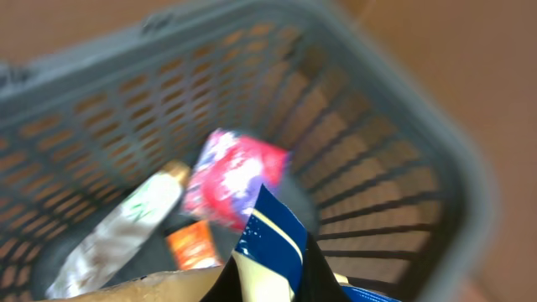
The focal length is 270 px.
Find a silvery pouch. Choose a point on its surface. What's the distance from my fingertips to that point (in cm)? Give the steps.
Where the fingertips would meet: at (266, 248), depth ≈ 9.5 cm
Silvery pouch: at (111, 246), depth ≈ 32.4 cm
Forward = object depth − fingertip depth = 32.4 − 9.5 = 22.9 cm
Right of the fingertips ≈ -18.8 cm
Down from the fingertips ≈ 8.0 cm
Straight-line distance = √(forward² + right² + down²) = √(22.9² + (-18.8)² + 8.0²) = 30.7 cm
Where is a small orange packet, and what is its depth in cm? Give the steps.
Position in the image: (190, 240)
Edges: (173, 255), (212, 242)
Size in the image = √((212 − 173)² + (255 − 242)²) = 41 px
Physical size ≈ 5.3 cm
Distance = focal length × physical size / size in the image = 270 × 5.3 / 41 = 34.9 cm
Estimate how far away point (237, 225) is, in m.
0.365
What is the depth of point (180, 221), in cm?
39.3
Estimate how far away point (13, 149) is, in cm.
19.4
